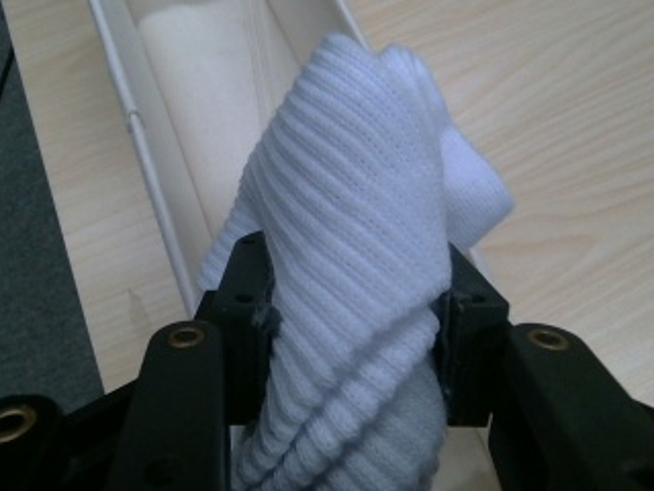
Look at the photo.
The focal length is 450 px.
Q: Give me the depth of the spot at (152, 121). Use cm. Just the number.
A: 21.1
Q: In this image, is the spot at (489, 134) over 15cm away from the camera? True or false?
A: true
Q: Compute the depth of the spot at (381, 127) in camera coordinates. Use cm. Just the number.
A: 8.7
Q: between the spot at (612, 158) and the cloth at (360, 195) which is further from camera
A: spot at (612, 158)
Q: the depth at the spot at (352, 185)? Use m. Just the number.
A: 0.085
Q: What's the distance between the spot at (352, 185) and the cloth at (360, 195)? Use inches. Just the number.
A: 0.1
